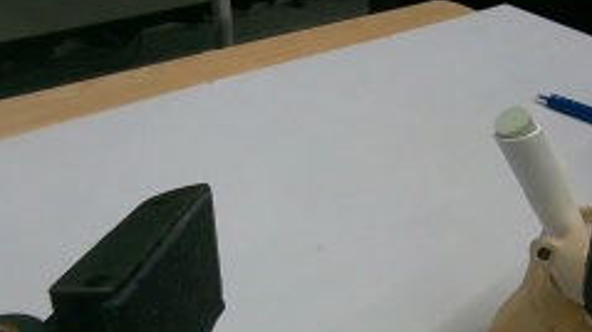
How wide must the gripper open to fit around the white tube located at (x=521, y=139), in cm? Roughly 1.2 cm.
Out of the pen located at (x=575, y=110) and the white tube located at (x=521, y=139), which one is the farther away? The pen.
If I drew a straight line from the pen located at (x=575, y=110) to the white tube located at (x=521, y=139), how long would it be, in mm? Roughly 322 mm.
